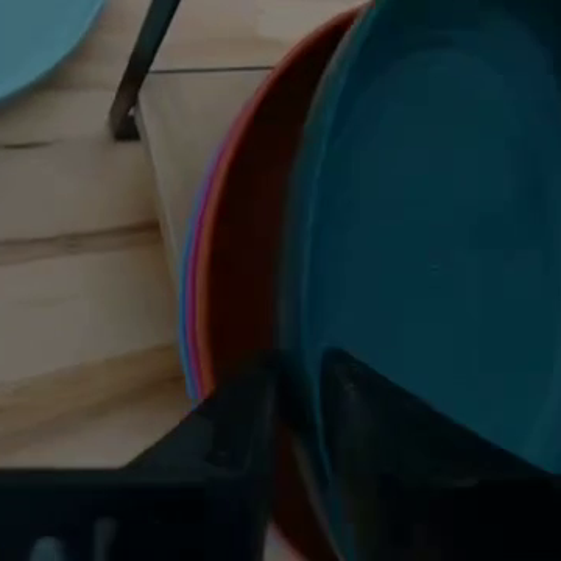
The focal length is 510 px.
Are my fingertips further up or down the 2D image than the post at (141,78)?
In the 2D image, the fingertips appear further down.
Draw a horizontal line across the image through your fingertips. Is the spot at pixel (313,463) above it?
No.
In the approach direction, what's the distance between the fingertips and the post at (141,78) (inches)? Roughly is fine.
3 inches along the approach axis.
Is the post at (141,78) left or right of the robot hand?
Easy: left.
